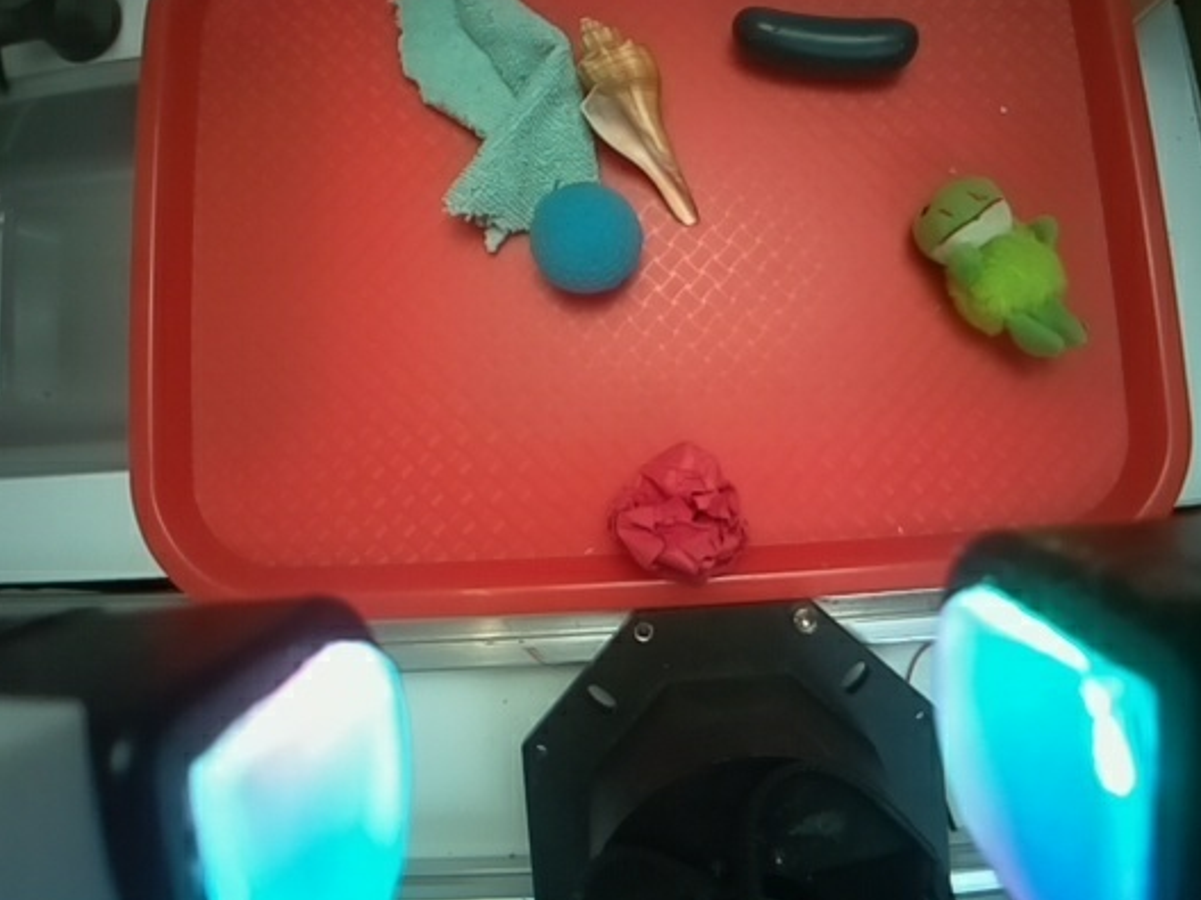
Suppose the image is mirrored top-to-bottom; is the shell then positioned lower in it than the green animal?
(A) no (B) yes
(B) yes
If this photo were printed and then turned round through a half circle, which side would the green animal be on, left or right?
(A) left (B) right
(A) left
